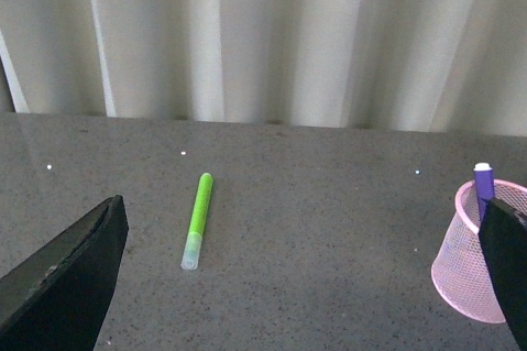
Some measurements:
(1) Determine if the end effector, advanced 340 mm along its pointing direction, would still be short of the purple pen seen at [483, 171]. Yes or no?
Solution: No
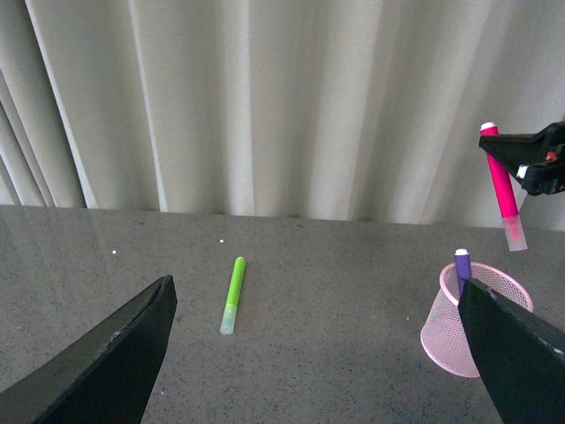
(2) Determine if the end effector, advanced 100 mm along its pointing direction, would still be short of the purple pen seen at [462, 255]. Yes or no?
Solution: Yes
